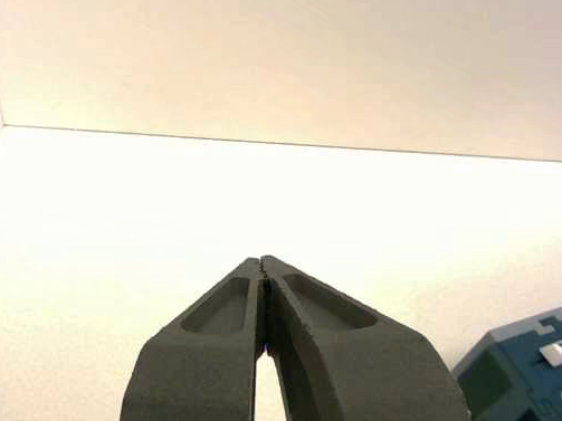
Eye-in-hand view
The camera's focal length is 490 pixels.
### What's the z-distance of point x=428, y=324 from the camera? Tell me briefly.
It's roughly 18.9 in from the lens.

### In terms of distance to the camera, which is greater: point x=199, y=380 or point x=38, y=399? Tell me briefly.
It's point x=38, y=399.

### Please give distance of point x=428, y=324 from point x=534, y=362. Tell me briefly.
About 4.7 in, straight-line.

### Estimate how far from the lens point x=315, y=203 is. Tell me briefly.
Around 22.1 in.

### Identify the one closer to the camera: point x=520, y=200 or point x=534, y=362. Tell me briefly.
That would be point x=534, y=362.

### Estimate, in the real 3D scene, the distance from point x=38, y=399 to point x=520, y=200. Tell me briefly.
Somewhere around 22.4 in.

